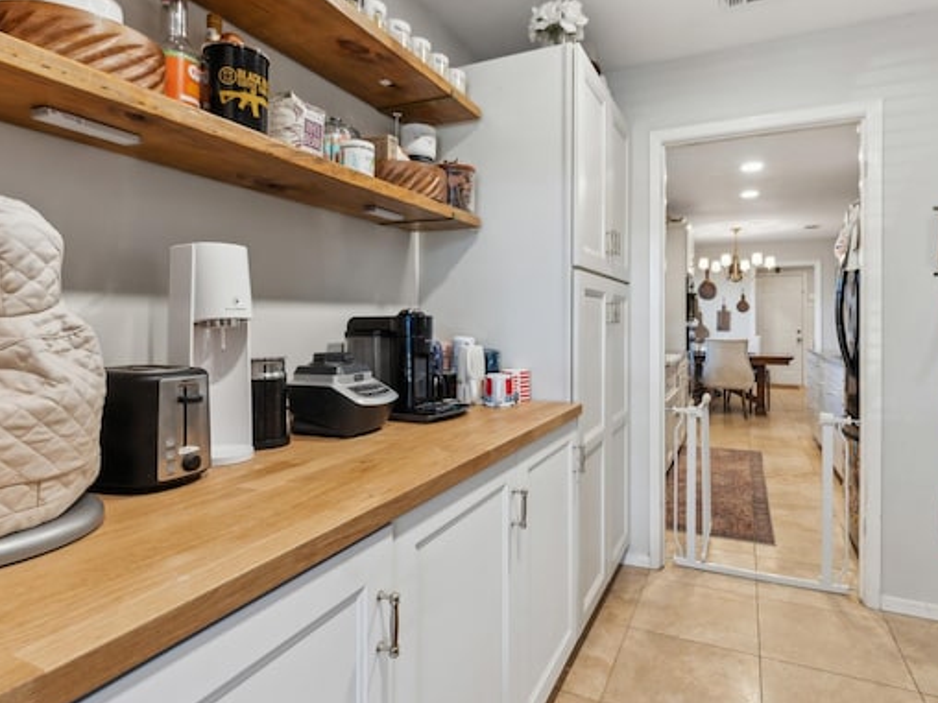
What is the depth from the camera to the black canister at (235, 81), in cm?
112.3
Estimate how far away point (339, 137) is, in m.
1.493
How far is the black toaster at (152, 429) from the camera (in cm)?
92.9
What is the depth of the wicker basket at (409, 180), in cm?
172.8
